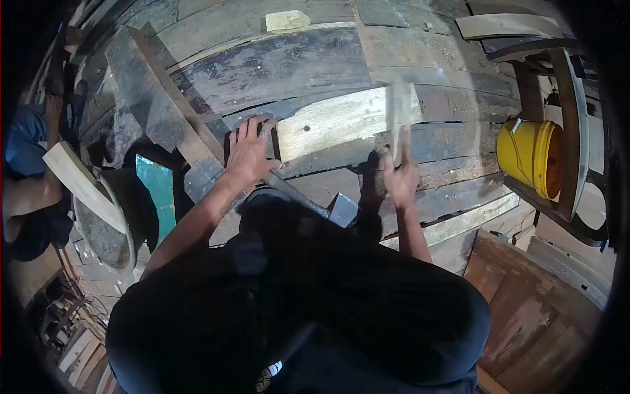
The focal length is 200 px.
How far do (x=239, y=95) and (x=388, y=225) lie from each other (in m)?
0.539

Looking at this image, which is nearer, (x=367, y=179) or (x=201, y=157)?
(x=201, y=157)

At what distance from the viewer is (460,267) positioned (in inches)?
26.51

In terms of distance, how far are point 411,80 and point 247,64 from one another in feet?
1.365

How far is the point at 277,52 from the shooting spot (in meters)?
0.375

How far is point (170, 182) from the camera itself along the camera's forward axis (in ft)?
1.131

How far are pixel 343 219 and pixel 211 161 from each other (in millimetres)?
345

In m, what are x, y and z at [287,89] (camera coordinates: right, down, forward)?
(-0.056, -0.258, 0.413)

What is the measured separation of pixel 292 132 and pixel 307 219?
22.2 cm

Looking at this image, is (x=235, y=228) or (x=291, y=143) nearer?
(x=291, y=143)

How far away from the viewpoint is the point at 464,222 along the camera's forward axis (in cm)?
58.9

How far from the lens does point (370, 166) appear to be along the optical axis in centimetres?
51.4

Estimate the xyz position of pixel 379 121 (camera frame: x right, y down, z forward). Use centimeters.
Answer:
(16.0, -19.0, 43.5)

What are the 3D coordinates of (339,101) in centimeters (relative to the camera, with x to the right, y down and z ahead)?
(6.2, -22.5, 41.5)

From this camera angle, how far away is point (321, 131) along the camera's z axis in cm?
43.4

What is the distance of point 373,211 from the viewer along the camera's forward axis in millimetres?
520

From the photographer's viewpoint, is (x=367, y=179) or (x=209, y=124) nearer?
(x=209, y=124)

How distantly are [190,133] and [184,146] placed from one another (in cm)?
3.2

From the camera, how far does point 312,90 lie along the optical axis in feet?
1.385

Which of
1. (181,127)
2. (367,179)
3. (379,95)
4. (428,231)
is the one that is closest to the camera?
(181,127)

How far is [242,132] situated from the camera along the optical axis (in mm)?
391

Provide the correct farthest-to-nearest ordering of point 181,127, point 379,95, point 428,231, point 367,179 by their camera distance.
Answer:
point 428,231
point 367,179
point 379,95
point 181,127

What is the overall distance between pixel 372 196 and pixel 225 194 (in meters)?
0.365
